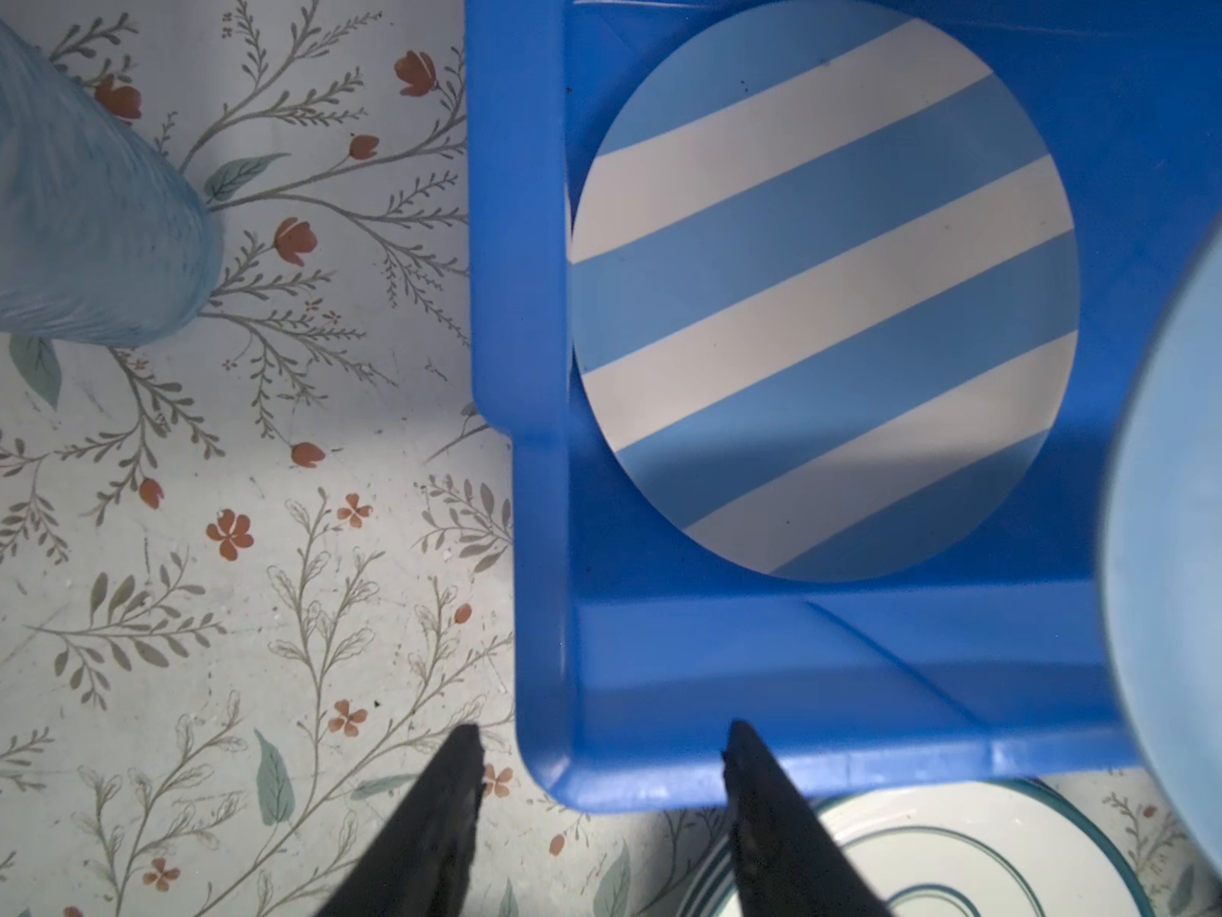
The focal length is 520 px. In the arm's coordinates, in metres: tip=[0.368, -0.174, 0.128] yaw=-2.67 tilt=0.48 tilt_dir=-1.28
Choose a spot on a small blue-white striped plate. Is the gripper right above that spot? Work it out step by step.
Small blue-white striped plate: pixel (825, 293)
Spot straight below the gripper: (586, 712)
Offset right in the picture ~ 0.100 m
Offset up in the picture ~ 0.111 m
Picture right, in the arm's axes = (cos(yaw), sin(yaw)) = (cos(-2.67), sin(-2.67)) = (-0.891, -0.454)
Picture up, in the arm's axes = (-sin(yaw), cos(yaw)) = (0.454, -0.891)
Move = offset right * picture right + offset up * picture up = 0.100 * (-0.891, -0.454) + 0.111 * (0.454, -0.891) = (-0.039, -0.144) m
Target = tip + move = (0.368, -0.174) + (-0.039, -0.144) = (0.329, -0.318) m
Length of the move = sqrt((-0.039)**2 + (-0.144)**2) = 0.149 m
Lined up (within 0.02 m)? 0.149 >= 0.02, so no
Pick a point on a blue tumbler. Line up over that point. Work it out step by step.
Blue tumbler: pixel (23, 199)
Spot straight below the gripper: (586, 712)
Offset right in the picture ~ -0.126 m
Offset up in the picture ~ 0.107 m
Picture right, in the arm's axes = (cos(yaw), sin(yaw)) = (cos(-2.67), sin(-2.67)) = (-0.891, -0.454)
Picture up, in the arm's axes = (-sin(yaw), cos(yaw)) = (0.454, -0.891)
Move = offset right * picture right + offset up * picture up = -0.126 * (-0.891, -0.454) + 0.107 * (0.454, -0.891) = (0.161, -0.038) m
Target = tip + move = (0.368, -0.174) + (0.161, -0.038) = (0.529, -0.212) m
Length of the move = sqrt(0.161**2 + (-0.038)**2) = 0.165 m
Lined up before moving (within 0.02 m)? 0.165 >= 0.02, so no
